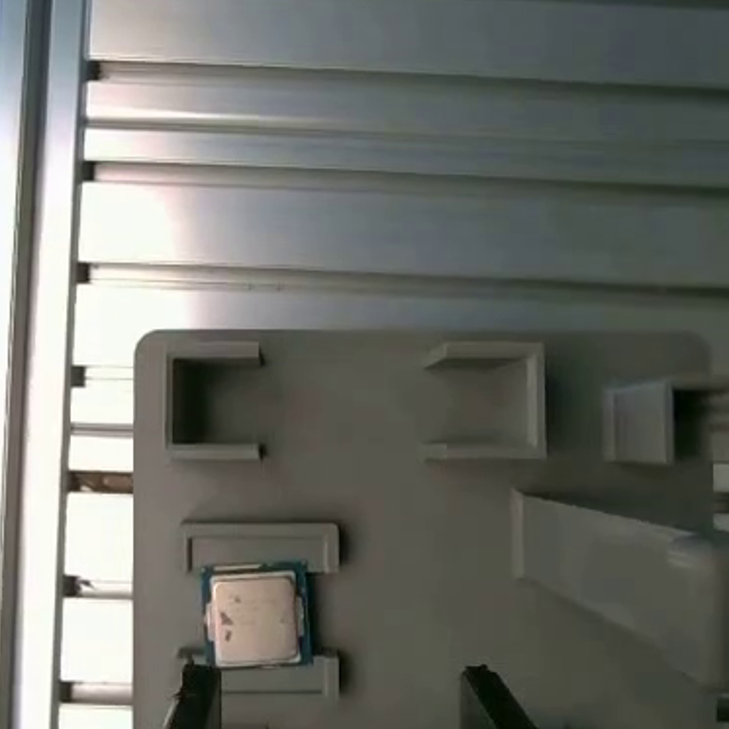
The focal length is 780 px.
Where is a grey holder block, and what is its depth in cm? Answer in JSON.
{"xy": [208, 545], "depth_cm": 27.7}
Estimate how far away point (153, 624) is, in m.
0.285
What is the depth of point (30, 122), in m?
0.299
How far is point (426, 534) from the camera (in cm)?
28.8
